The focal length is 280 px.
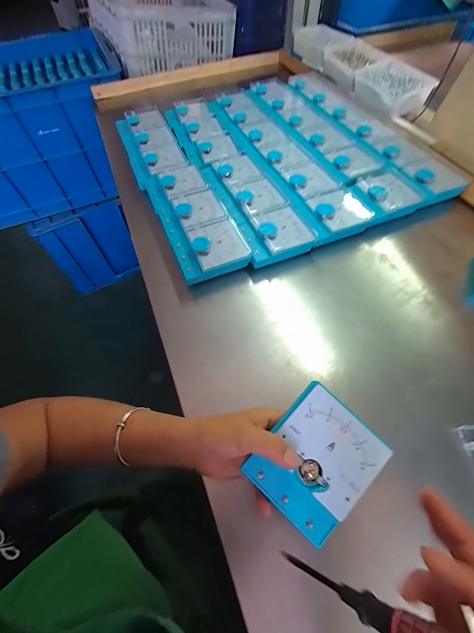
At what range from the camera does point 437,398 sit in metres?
0.36

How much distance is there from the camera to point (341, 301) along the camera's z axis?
0.44 meters

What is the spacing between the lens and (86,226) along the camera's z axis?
1.21m

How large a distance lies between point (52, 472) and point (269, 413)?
24.0 centimetres

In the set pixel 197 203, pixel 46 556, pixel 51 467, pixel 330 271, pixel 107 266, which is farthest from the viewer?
pixel 107 266

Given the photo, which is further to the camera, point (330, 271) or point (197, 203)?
point (197, 203)

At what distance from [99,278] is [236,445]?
1399 millimetres

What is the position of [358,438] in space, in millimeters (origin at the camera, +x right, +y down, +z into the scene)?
(116, 117, 265)

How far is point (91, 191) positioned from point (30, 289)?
28.55 inches

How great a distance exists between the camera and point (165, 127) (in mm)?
680

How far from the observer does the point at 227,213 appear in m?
0.50

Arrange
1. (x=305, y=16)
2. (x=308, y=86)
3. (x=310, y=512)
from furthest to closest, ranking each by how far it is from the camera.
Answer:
(x=305, y=16) > (x=308, y=86) > (x=310, y=512)

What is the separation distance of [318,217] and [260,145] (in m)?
0.26

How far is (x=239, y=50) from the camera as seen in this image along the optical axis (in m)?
1.01

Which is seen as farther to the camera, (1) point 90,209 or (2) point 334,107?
(1) point 90,209

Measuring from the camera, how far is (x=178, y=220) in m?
0.49

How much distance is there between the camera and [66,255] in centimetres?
127.1

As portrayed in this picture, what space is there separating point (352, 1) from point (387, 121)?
1.40 metres

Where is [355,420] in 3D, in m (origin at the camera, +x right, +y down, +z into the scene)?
(0.115, 0.101, 0.268)

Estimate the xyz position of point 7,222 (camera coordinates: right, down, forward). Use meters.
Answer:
(-0.889, -0.365, 1.073)

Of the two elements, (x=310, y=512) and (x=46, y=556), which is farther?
(x=310, y=512)

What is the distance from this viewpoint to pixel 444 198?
1.764 feet

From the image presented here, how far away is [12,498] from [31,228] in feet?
3.83
